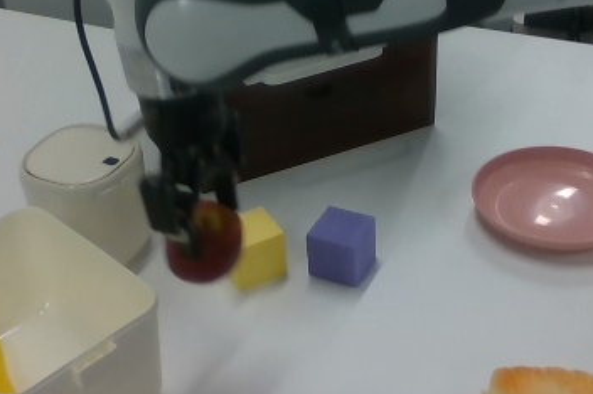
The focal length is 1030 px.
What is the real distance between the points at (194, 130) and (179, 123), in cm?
1.5
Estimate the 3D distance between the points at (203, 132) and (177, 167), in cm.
4.0
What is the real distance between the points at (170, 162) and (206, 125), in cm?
4.9
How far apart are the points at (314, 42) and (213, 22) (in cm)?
6.9
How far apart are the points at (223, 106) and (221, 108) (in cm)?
0.4
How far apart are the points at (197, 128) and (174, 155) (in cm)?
3.4
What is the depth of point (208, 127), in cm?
88.4
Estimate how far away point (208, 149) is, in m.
0.933
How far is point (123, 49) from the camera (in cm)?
84.6
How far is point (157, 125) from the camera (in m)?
0.882
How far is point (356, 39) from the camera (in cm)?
67.9
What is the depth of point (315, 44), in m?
0.687
